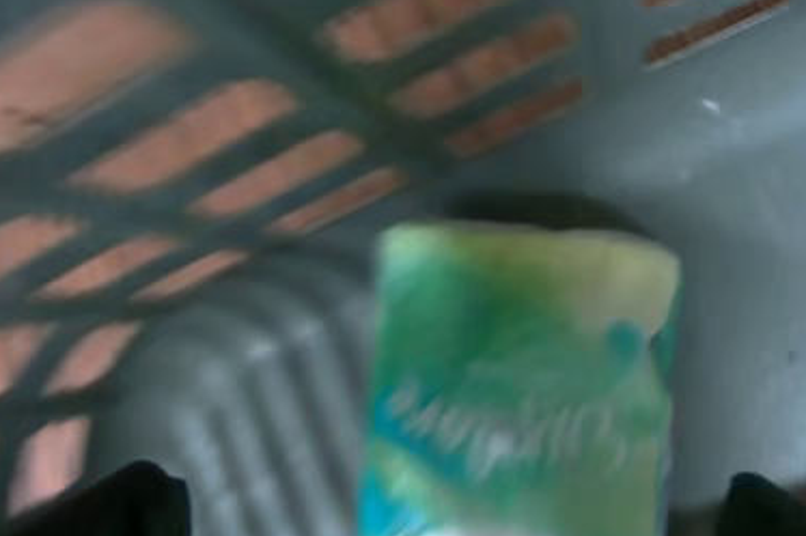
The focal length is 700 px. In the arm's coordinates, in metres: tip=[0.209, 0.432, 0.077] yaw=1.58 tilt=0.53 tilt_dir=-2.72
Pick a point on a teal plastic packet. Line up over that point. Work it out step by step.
Teal plastic packet: pixel (522, 407)
Going straight down, the gripper lands at: (475, 460)
Error right in the picture ≈ 0.007 m
Error up in the picture ≈ 0.009 m
Picture right, in the arm's axes = (cos(yaw), sin(yaw)) = (cos(1.58), sin(1.58)) = (-0.009, 1.000)
Picture up, in the arm's axes = (-sin(yaw), cos(yaw)) = (-1.000, -0.009)
Move = error right × picture right + error up × picture up = 0.007 × (-0.009, 1.000) + 0.009 × (-1.000, -0.009) = (-0.009, 0.007) m
New position = tip + move = (0.209, 0.432) + (-0.009, 0.007) = (0.200, 0.439) m
Length of the move = √((-0.009)² + 0.007²) = 0.011 m
Lined up already (within 0.02 m)? 0.011 < 0.02, so yes
